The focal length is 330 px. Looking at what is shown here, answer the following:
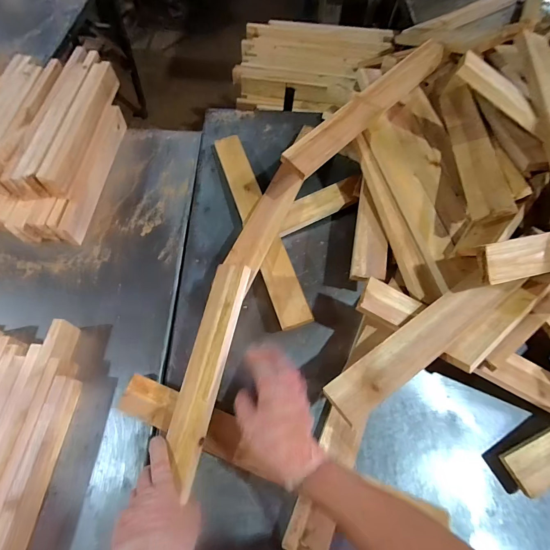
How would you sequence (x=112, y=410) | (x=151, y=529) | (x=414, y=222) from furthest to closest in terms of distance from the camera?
(x=414, y=222), (x=112, y=410), (x=151, y=529)

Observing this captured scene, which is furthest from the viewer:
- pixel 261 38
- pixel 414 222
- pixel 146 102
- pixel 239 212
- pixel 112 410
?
pixel 146 102

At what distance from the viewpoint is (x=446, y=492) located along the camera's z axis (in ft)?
1.693

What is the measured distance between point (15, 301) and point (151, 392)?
1.139 ft

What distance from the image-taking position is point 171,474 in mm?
443

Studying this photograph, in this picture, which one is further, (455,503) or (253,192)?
(253,192)

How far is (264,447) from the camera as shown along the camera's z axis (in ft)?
1.257

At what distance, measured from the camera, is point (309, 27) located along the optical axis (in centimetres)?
131.4

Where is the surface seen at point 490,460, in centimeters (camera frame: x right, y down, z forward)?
(35.3, 30.2, 53.3)

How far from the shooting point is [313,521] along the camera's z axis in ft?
1.533

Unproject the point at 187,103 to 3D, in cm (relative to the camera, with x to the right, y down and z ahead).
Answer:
(-56.8, -111.7, 213.0)

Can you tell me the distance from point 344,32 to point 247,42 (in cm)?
42.4

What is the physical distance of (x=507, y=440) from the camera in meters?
0.544

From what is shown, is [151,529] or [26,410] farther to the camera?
[26,410]

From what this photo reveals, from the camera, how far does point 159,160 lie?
0.802 m

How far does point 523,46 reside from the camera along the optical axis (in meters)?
0.612

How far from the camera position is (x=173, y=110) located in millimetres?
2102

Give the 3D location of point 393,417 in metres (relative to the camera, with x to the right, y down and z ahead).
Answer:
(0.203, 0.244, 0.561)

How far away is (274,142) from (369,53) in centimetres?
72.4

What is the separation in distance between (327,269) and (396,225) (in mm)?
159

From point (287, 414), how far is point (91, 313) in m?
0.446

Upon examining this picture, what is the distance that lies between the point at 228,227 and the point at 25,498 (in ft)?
1.786

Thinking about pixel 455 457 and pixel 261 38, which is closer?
pixel 455 457
